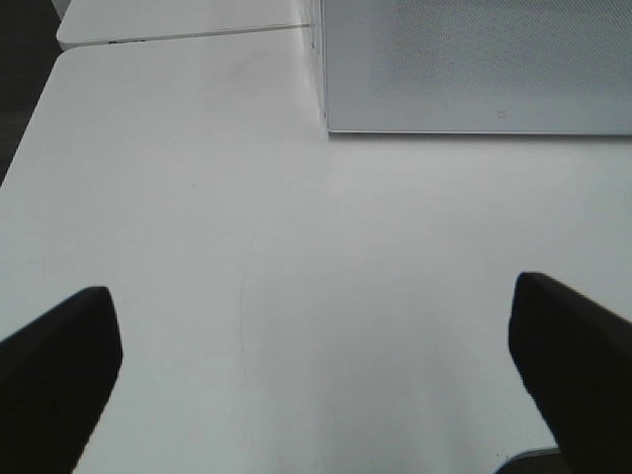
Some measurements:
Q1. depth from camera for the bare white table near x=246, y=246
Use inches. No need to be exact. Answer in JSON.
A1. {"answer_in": 15}

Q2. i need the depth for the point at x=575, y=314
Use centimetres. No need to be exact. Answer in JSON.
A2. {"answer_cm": 10}

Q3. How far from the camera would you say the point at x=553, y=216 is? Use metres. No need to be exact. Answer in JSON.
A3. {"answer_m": 0.38}

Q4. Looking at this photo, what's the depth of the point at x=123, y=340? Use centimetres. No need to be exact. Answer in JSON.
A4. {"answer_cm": 34}

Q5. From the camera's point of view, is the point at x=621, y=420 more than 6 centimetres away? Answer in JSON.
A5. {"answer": true}

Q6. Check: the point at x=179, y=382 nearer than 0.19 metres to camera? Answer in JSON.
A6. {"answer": false}

